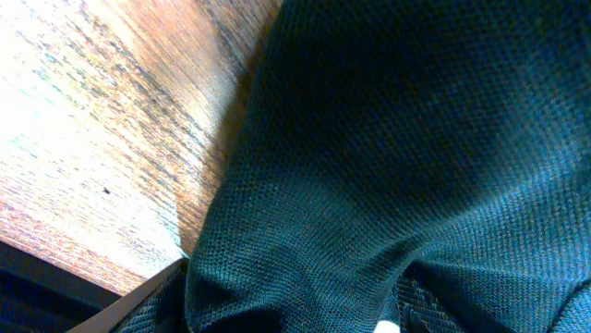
Based on the hand-eye camera, up or down to aim at the dark garment at x=399, y=214? In the wrist camera image, pointing straight at the dark garment at x=399, y=214 requires the gripper to move up.
Say whether the dark garment at x=399, y=214 is left of the gripper. True or false? false
